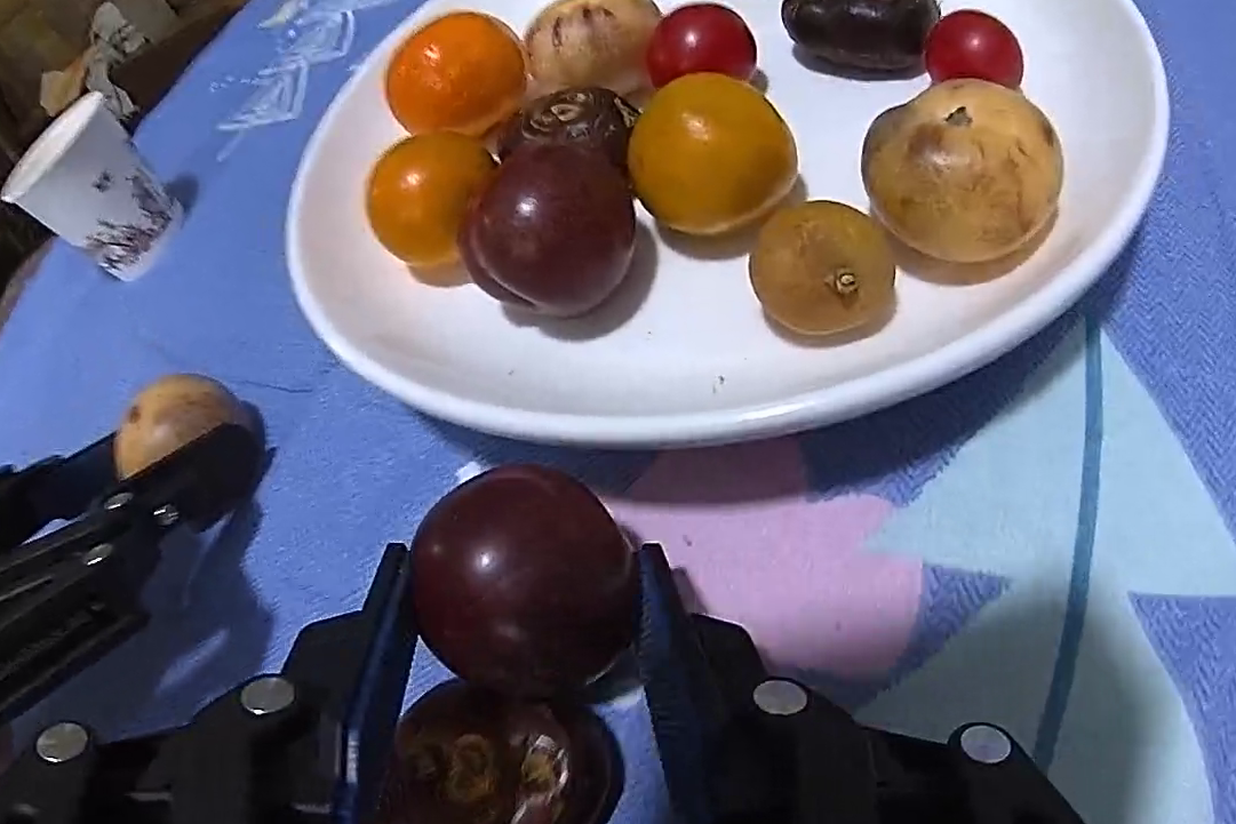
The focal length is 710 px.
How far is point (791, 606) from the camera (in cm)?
12.1
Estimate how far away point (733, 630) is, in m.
0.091
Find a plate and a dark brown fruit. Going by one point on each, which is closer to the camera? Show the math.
Plate: pixel (678, 362), depth ≈ 14.9 cm
Dark brown fruit: pixel (519, 568), depth ≈ 10.4 cm
Depths: 10.4 < 14.9
Closer to the camera: dark brown fruit
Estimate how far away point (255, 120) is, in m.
0.366
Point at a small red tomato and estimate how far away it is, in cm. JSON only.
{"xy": [970, 42], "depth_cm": 13.4}
